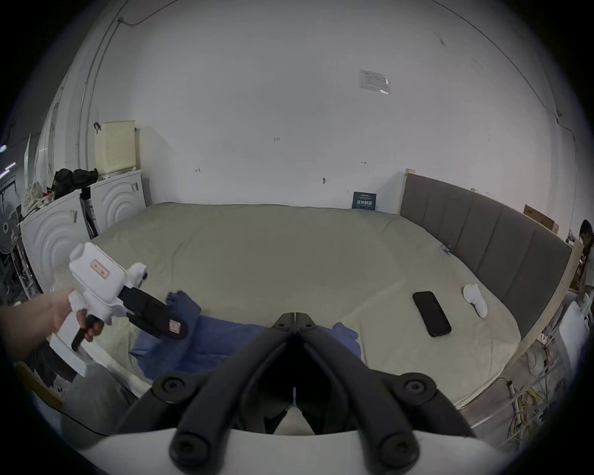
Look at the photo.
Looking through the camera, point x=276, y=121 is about 102.2 centimetres away.
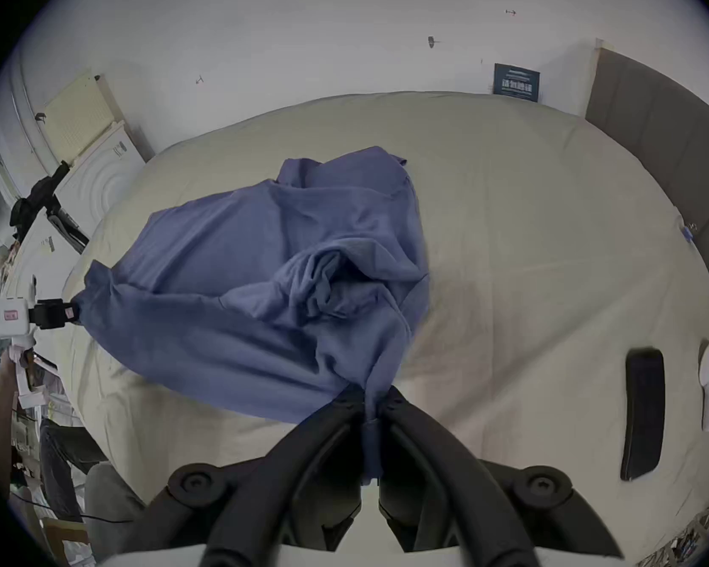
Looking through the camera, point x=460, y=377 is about 18.7 centimetres away.
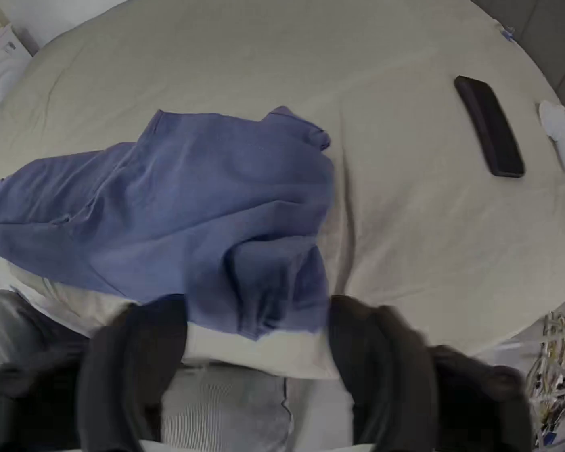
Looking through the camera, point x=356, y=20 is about 25.5 centimetres away.
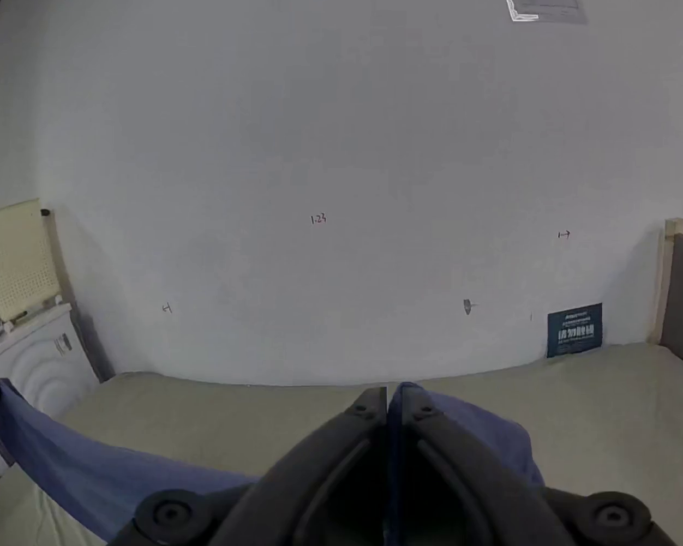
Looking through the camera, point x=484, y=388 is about 67.8 centimetres away.
